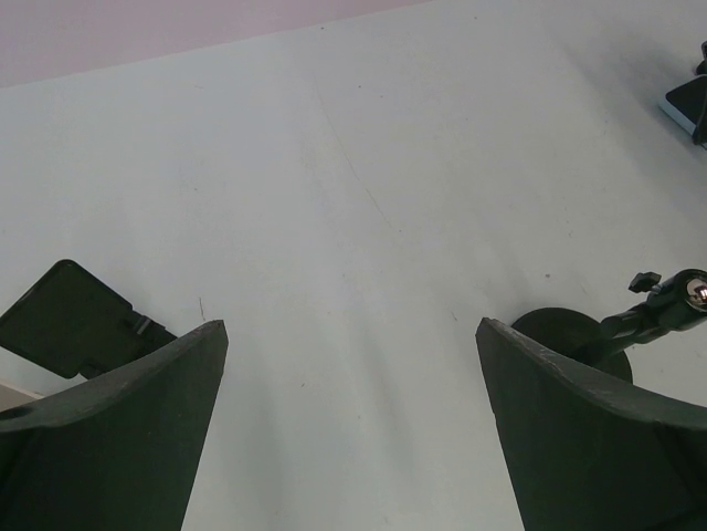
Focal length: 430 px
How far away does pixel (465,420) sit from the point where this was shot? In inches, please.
Pixel (465,420) sits about 14.3 inches away.

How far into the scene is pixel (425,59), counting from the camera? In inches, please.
Around 22.3 inches.

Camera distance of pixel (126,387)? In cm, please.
Somewhere near 8.9 centimeters.

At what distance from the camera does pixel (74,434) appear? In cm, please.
That's 7.0 centimeters.

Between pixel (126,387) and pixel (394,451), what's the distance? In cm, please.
Best guess: 30.3 centimeters.

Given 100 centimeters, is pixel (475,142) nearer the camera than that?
Yep.

